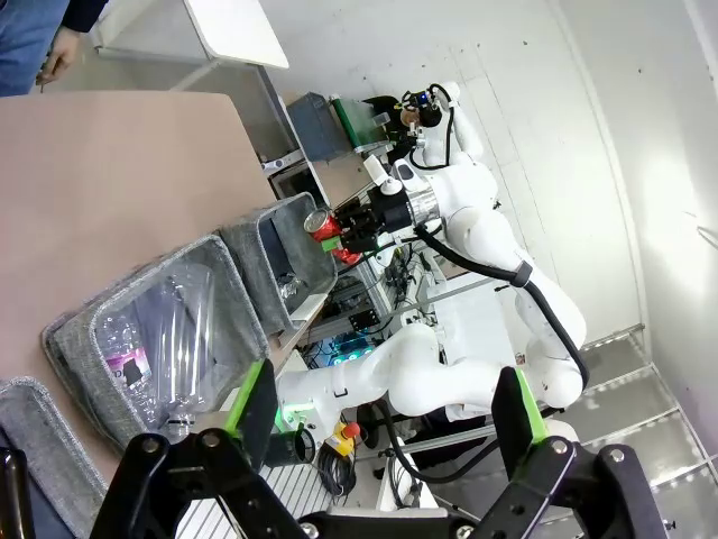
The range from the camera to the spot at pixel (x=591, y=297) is 334 cm.
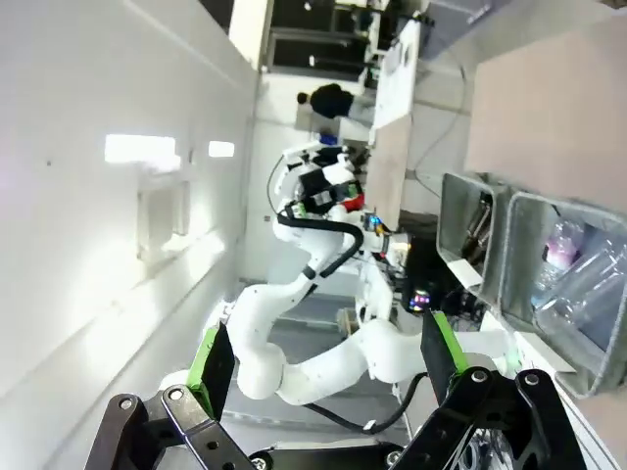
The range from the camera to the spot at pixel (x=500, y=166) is 76 cm.
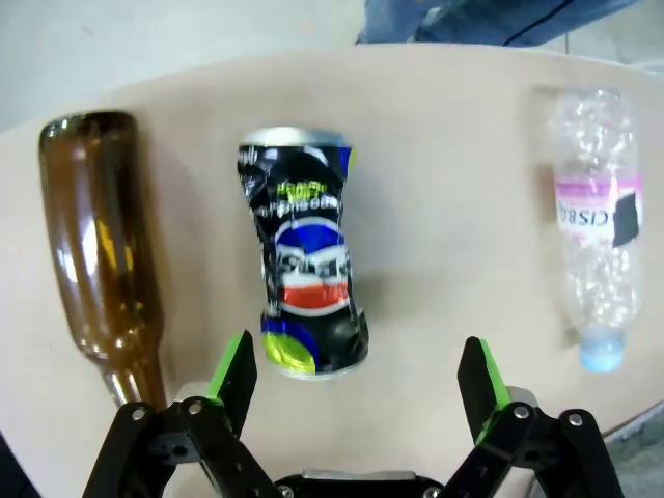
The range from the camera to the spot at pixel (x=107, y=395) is 22 cm.
